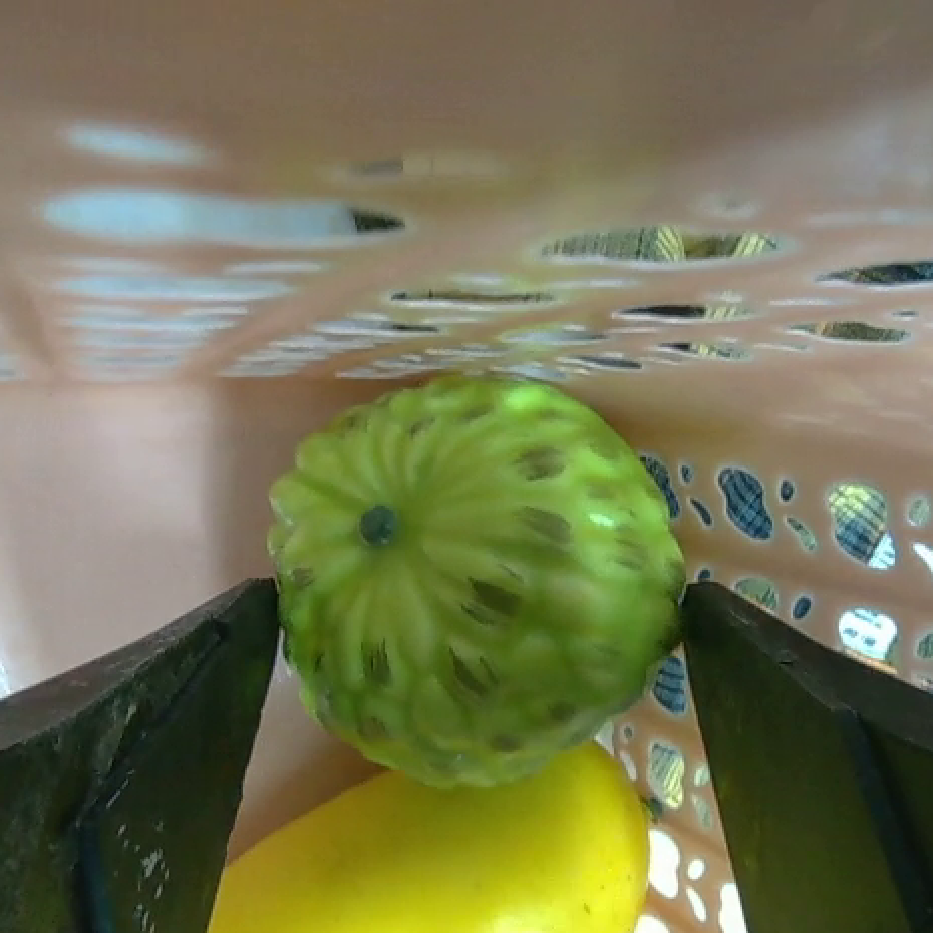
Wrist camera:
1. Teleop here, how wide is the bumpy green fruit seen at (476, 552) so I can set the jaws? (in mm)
69 mm or so.
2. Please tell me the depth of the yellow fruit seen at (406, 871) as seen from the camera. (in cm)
Looks like 14.5 cm.
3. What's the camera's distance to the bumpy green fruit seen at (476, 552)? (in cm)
It's about 12.3 cm away.
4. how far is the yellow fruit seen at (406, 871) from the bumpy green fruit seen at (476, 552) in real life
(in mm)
Close to 67 mm.
